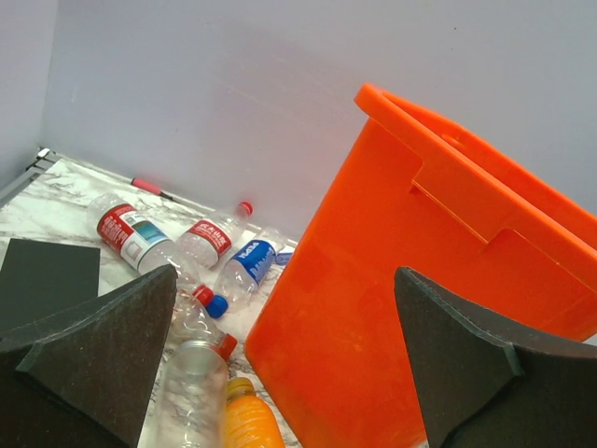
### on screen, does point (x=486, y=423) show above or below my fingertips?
Point (x=486, y=423) appears below the fingertips in the image.

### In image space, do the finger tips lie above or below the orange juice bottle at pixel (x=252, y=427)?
In the photo, the finger tips are above the orange juice bottle at pixel (x=252, y=427).

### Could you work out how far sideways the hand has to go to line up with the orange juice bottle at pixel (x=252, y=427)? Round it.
Around 0.04 meters to the left.

